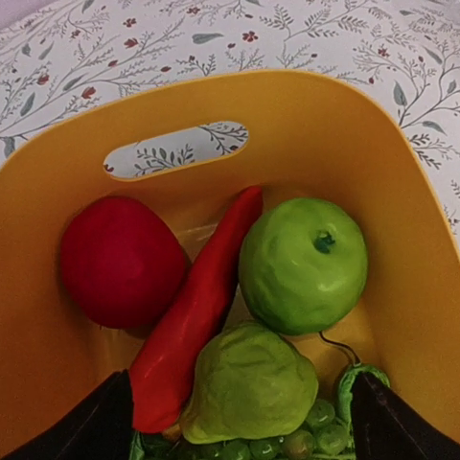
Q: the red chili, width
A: 3 centimetres
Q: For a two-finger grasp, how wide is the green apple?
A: 7 centimetres
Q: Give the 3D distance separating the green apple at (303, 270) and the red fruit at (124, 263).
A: 9 centimetres
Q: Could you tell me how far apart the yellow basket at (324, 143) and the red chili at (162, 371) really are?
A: 16 centimetres
